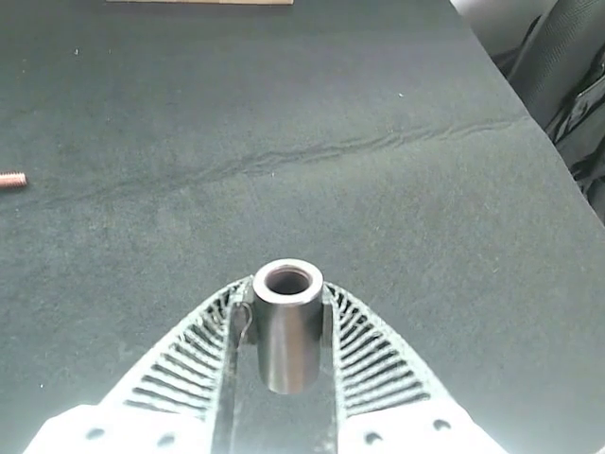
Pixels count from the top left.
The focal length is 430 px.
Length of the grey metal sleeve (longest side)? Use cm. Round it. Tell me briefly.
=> I'd say 4 centimeters.
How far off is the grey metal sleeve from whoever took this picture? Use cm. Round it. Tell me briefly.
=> The camera is 12 centimeters from the grey metal sleeve.
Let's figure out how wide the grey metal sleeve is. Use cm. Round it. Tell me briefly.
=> Around 2 centimeters across.
